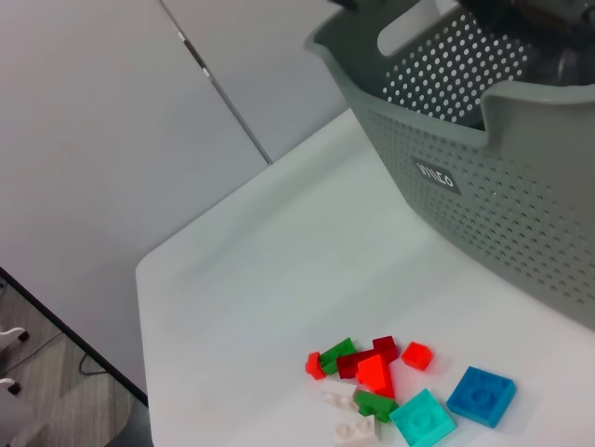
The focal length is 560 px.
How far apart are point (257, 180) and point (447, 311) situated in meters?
0.441

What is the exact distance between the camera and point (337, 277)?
543mm

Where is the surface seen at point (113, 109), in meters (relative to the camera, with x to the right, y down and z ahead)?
(-0.249, -0.154, 0.747)

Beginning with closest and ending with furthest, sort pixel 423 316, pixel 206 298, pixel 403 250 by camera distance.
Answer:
pixel 423 316, pixel 403 250, pixel 206 298

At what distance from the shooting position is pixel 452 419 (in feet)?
1.176

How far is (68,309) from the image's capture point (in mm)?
845

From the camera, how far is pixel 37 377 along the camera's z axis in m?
2.475

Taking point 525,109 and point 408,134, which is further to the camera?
point 408,134

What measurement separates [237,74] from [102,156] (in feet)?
0.703

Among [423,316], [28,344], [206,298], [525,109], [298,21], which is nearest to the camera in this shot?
[525,109]

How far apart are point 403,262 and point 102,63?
471 millimetres

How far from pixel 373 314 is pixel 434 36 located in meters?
0.263

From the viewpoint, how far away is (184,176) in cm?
81.1

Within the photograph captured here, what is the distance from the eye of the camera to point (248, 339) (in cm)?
54.8

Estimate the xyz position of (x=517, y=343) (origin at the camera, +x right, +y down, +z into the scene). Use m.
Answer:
(0.145, 0.079, 0.385)

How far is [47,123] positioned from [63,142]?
3.0 cm

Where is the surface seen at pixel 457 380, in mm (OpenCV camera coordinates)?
(106, 105, 388)

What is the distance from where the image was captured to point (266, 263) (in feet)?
2.080

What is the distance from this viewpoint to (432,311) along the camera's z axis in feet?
1.464

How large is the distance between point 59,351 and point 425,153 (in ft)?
8.333

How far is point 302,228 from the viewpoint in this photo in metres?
0.646

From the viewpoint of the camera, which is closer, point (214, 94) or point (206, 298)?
point (206, 298)

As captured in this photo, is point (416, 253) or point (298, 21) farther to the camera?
point (298, 21)
